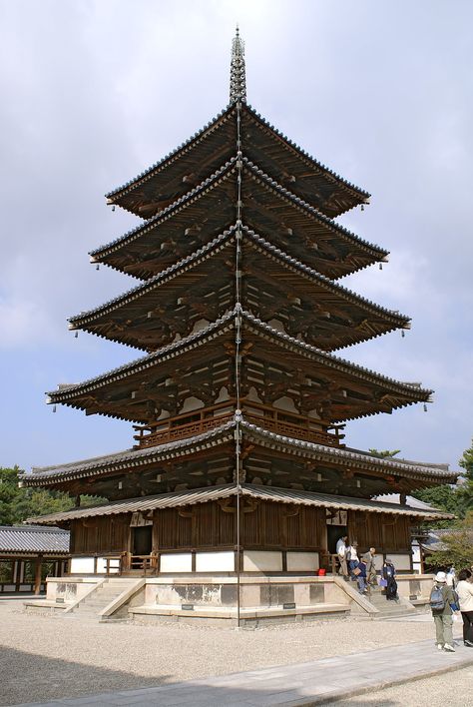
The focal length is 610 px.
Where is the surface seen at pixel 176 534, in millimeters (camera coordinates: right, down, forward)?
(-2051, 6153, 20719)

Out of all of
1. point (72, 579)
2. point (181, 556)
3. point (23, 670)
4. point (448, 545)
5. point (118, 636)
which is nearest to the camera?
point (23, 670)

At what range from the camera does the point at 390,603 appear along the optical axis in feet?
68.8

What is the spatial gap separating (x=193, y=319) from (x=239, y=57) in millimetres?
14412

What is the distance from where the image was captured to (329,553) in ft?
70.6

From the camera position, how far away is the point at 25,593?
39.0m

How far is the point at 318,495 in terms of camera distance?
2138 cm

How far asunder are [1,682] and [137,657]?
9.83 ft

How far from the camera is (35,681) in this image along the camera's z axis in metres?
9.49

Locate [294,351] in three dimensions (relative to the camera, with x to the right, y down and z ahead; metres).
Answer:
(2.02, -0.09, 21.08)

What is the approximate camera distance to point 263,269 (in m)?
22.9

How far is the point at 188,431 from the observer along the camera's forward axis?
22.8 metres

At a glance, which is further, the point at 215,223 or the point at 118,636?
the point at 215,223

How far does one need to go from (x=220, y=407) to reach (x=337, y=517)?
6.10 metres

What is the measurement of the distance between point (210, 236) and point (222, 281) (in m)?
3.30

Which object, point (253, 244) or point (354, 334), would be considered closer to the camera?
point (253, 244)

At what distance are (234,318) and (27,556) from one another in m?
26.8

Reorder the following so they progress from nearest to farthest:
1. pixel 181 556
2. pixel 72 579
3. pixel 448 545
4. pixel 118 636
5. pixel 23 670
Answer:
pixel 23 670
pixel 118 636
pixel 181 556
pixel 72 579
pixel 448 545

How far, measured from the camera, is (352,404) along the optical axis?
84.3 feet

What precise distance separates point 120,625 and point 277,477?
6.83 meters

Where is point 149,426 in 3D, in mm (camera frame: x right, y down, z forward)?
(-3539, 2973, 24719)

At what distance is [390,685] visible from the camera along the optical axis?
890 cm
